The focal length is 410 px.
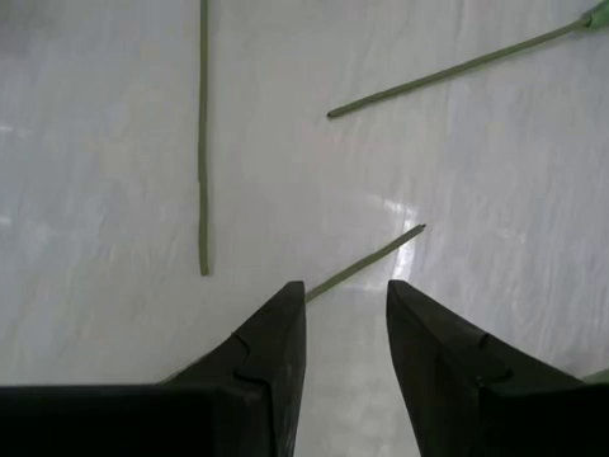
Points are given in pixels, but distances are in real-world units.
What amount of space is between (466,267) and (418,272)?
30mm

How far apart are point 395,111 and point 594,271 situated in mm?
160

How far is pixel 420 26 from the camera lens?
0.870 feet

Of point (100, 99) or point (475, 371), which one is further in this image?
point (100, 99)

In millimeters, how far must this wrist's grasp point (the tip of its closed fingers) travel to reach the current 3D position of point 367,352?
142

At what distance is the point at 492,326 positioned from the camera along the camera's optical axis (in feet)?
0.80

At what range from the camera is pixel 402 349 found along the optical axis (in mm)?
89

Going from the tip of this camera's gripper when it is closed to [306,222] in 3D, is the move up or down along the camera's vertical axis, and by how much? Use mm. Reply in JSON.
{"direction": "up", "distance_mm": 23}

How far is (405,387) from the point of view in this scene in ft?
0.29

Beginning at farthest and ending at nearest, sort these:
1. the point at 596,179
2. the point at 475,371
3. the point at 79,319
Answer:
the point at 596,179 > the point at 79,319 > the point at 475,371

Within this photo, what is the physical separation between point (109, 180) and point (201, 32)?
0.354ft

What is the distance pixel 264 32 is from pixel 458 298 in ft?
0.67

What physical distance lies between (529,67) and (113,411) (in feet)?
1.01

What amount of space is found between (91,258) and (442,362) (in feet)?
0.73

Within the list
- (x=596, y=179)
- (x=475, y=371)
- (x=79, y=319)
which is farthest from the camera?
(x=596, y=179)

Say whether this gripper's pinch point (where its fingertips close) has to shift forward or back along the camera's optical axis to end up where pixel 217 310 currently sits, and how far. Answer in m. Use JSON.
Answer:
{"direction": "forward", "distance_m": 0.127}

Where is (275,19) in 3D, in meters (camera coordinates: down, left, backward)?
(-0.133, 0.018, -0.260)

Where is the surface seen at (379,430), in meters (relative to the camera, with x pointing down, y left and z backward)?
(0.117, -0.043, -0.233)

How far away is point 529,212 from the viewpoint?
10.01 inches

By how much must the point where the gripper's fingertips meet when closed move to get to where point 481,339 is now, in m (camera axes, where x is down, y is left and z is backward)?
(0.000, -0.020, 0.038)

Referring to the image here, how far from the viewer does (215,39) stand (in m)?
0.26

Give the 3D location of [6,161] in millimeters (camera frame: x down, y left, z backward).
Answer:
(-39, 175, -240)

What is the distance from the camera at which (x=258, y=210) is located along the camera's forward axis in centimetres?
24.4

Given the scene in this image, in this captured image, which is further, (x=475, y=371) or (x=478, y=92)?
(x=478, y=92)

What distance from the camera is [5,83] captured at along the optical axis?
0.24 meters

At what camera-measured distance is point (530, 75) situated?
265 millimetres

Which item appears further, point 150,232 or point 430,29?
point 430,29
